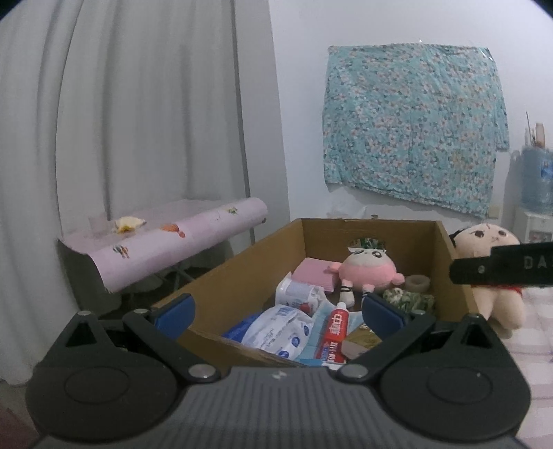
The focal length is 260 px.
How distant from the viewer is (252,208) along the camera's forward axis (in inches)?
41.55

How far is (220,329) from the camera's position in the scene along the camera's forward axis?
330mm

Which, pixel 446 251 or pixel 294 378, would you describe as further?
pixel 446 251

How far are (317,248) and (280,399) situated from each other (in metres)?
0.480

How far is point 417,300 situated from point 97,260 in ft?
2.360

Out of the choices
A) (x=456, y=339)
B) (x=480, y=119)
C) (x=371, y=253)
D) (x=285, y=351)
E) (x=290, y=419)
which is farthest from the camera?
(x=480, y=119)

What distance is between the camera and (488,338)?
0.062m

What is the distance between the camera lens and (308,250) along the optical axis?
53.7 centimetres

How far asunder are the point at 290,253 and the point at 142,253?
43.8cm

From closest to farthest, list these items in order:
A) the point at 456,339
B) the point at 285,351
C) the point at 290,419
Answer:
1. the point at 290,419
2. the point at 456,339
3. the point at 285,351

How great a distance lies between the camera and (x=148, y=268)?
663 millimetres

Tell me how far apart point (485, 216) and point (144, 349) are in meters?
1.856

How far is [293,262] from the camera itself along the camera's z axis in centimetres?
50.2

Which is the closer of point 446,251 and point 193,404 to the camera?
point 193,404

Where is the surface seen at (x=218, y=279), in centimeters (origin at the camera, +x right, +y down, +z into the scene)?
(-8.6, 6.0, 33.7)

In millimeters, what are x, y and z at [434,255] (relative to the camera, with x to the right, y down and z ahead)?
(259, 34, 378)

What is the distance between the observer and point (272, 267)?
0.445m

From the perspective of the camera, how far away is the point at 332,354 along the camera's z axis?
0.893ft

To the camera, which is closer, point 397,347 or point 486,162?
point 397,347

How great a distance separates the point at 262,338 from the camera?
0.271 metres

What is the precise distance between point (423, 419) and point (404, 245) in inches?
16.99

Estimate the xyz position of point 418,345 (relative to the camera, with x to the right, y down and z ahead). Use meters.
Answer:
(0.047, 0.038, 0.074)

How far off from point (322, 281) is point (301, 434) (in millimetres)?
398
